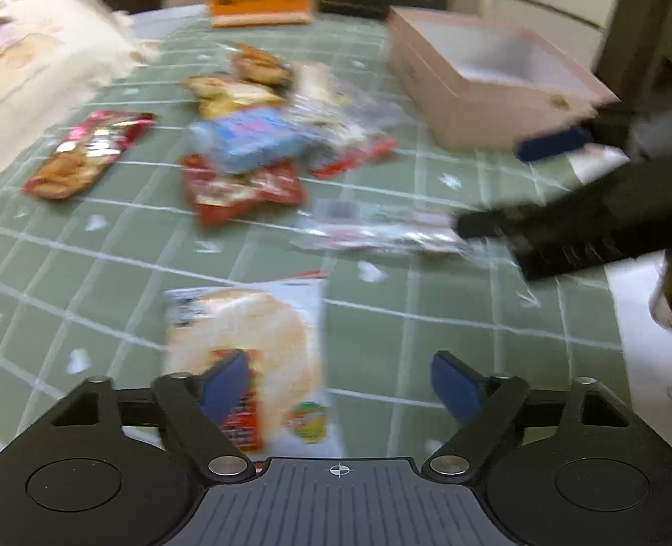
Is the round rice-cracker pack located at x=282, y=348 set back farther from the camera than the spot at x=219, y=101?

no

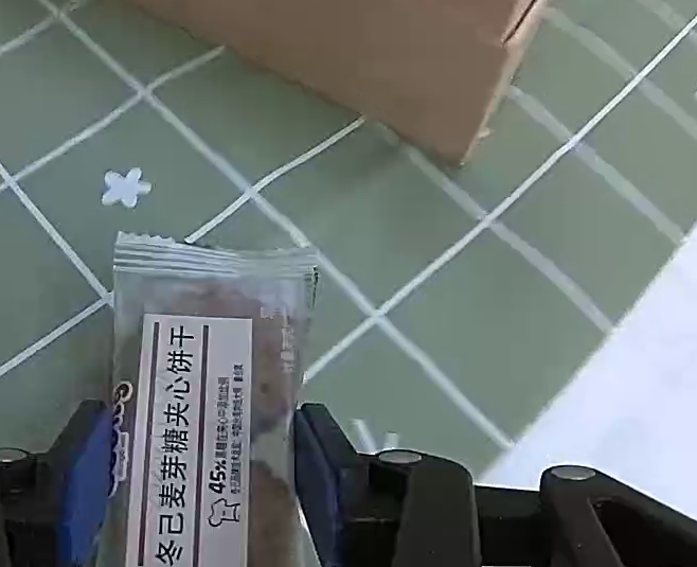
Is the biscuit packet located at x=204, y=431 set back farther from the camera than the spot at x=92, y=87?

no

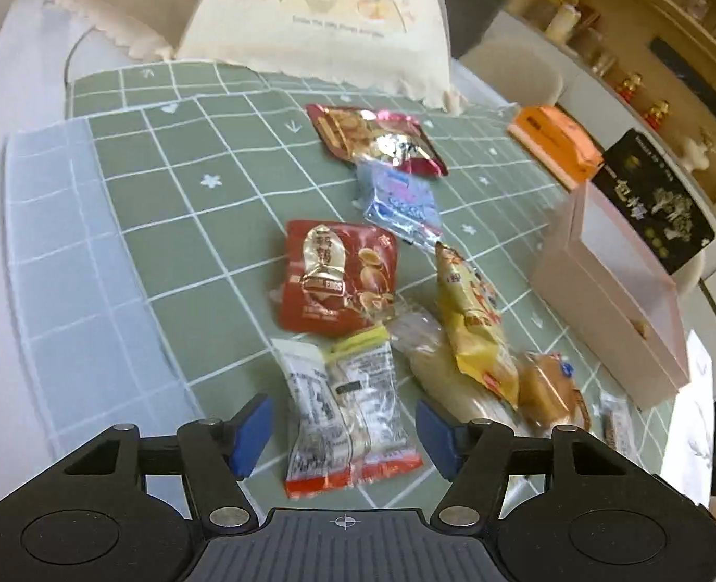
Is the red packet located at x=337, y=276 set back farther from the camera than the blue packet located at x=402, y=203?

no

